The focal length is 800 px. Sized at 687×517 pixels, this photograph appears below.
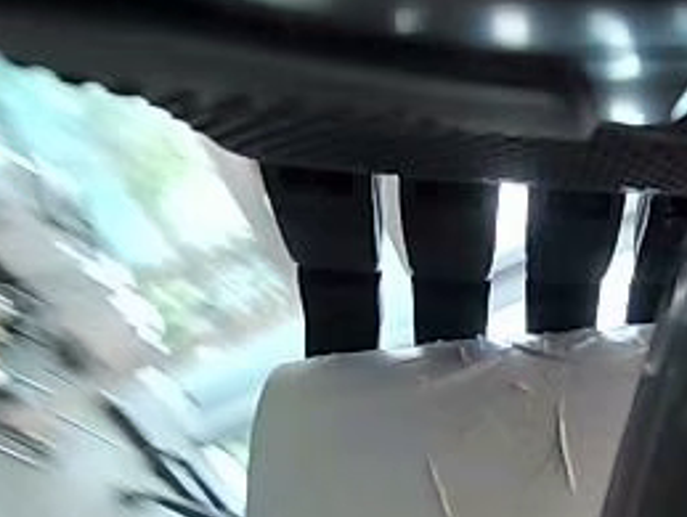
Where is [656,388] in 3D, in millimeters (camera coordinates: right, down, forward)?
(24, 10, 60)

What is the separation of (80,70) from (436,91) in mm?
27

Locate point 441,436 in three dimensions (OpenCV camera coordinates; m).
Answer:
(0.013, 0.025, 0.114)

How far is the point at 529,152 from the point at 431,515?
5.5cm

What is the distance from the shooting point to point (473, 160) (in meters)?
0.086

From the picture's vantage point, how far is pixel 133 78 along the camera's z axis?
0.070 meters

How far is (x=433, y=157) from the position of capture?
86 millimetres

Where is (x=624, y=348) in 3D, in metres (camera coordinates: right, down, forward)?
(0.040, 0.013, 0.112)

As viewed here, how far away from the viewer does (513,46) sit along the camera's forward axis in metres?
0.054

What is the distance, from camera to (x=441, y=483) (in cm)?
11.1

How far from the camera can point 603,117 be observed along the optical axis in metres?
0.061

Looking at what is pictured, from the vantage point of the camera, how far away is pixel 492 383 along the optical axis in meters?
0.116

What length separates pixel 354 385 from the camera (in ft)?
0.396

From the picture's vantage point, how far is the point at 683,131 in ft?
0.234
